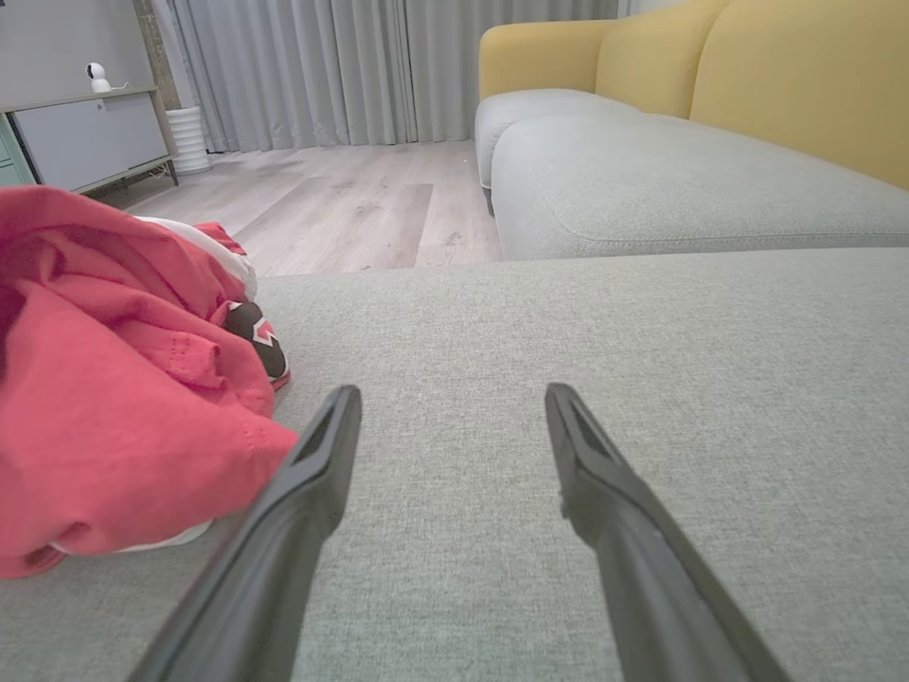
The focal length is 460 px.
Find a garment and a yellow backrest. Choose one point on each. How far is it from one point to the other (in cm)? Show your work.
Garment: pixel (61, 396), depth ≈ 13.7 cm
Yellow backrest: pixel (899, 86), depth ≈ 70.4 cm
Difference in the image plane ≈ 95.7 cm
Depth difference = 70.4 - 13.7 = 56.7 cm
Distance = sqrt(difference in the image plane^2 + depth difference^2) = sqrt(95.7^2 + 56.7^2) = 111.2 cm
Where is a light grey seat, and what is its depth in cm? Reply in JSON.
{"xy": [650, 183], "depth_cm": 64.9}
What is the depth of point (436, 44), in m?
3.116
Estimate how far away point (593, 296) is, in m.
0.319
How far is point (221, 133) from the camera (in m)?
3.430
